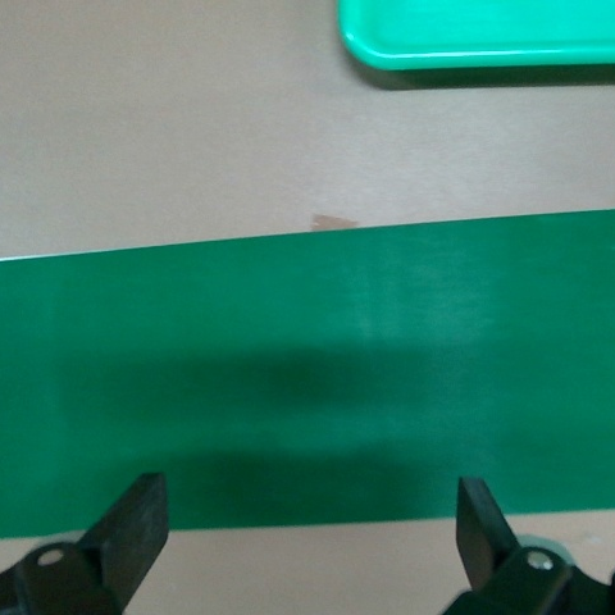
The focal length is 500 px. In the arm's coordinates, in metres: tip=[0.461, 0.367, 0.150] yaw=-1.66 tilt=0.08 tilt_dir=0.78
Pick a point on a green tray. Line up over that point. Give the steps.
Green tray: pixel (395, 35)
Spot straight below the gripper: (336, 418)
Error right in the image ≈ 0.033 m
Error up in the image ≈ 0.215 m
Image right, in the arm's axes = (cos(yaw), sin(yaw)) = (cos(-1.66), sin(-1.66)) = (-0.089, -0.996)
Image up, in the arm's axes = (-sin(yaw), cos(yaw)) = (0.996, -0.089)
Move = error right · image right + error up · image up = 0.033 · (-0.089, -0.996) + 0.215 · (0.996, -0.089) = (0.211, -0.052) m
Target = tip + move = (0.461, 0.367) + (0.211, -0.052) = (0.672, 0.315) m
Length of the move = √(0.211² + (-0.052)²) = 0.217 m
Lined up already (within 0.02 m)? 0.217 ≥ 0.02, so no
